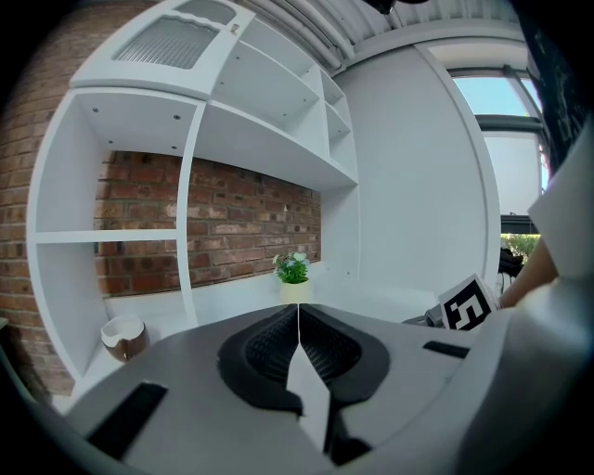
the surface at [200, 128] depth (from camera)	24 cm
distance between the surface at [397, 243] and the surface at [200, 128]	82 cm
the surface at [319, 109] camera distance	45 cm
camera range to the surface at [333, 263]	79 cm
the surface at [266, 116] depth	53 cm
